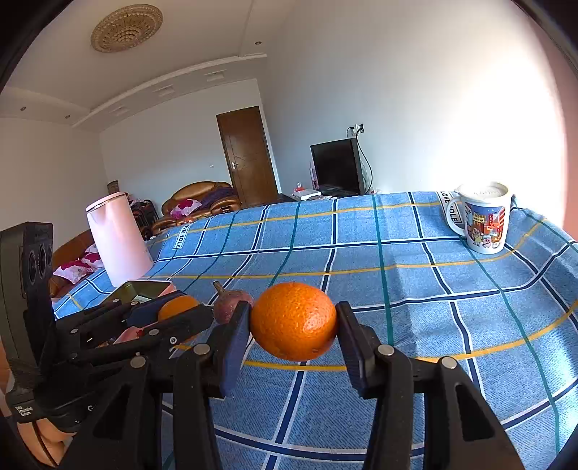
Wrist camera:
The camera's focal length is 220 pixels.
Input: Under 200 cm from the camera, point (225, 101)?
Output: no
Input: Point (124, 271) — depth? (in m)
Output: approx. 0.421 m
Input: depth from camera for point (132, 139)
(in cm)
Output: approx. 315.7 cm
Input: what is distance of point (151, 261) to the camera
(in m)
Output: approx. 0.501 m
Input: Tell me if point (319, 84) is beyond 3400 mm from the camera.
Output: no
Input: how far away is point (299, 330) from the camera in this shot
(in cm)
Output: approx. 9.6 cm
